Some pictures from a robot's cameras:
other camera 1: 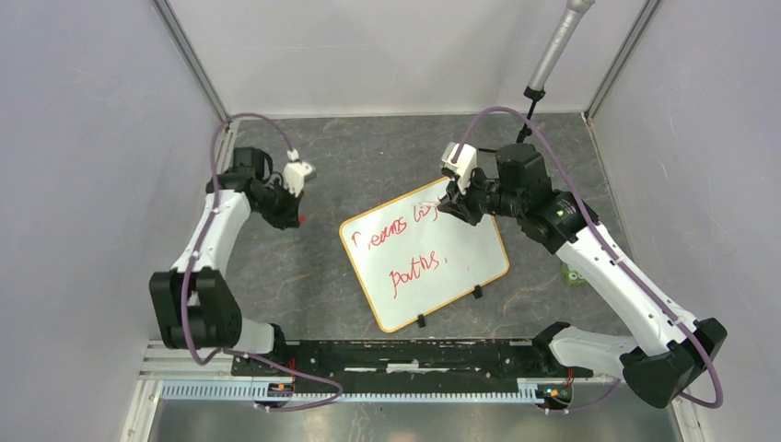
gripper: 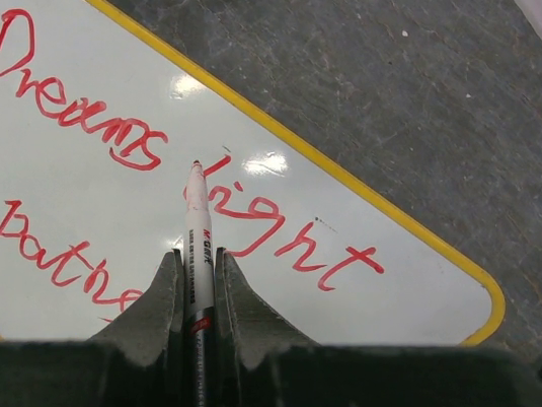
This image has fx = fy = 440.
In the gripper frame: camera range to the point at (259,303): 96 mm
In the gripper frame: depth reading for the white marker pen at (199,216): 155 mm
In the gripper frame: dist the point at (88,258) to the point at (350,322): 175 mm
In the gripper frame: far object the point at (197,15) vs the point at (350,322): the point at (197,15)
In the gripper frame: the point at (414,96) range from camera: 500 mm
